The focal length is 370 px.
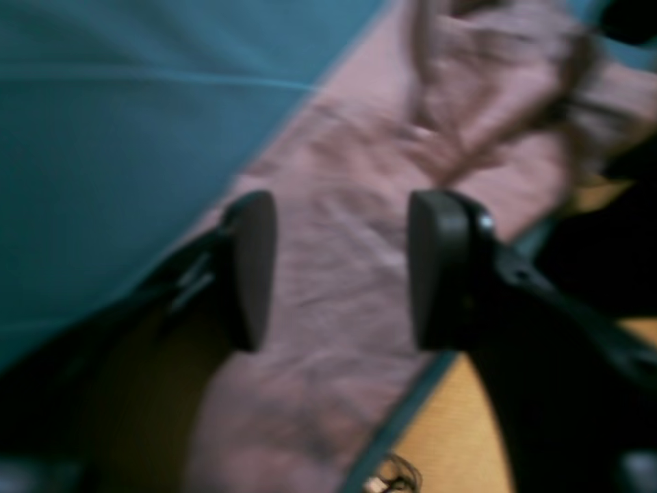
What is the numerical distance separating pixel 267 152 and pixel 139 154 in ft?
0.223

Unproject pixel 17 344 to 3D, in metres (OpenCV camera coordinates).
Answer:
(-0.145, 0.046, 0.182)

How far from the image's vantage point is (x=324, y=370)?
0.191 m

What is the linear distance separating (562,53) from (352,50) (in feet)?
0.453

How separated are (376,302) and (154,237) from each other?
0.122 m

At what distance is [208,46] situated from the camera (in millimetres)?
223

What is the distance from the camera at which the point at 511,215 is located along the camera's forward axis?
223 mm

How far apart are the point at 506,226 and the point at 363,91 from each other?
11.9 cm

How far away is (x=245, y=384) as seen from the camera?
0.615ft

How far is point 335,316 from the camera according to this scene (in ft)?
0.626

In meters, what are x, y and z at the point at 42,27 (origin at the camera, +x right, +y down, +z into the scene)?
(-0.151, -0.116, 0.206)

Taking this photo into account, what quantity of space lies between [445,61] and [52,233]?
0.781 ft

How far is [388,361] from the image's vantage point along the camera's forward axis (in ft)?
0.636

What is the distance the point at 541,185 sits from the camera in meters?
0.230

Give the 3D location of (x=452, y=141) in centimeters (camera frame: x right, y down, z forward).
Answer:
(7.4, -6.2, 21.7)

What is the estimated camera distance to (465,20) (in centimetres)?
23.3

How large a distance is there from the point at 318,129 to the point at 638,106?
22.2cm

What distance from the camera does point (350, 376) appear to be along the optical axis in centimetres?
19.2
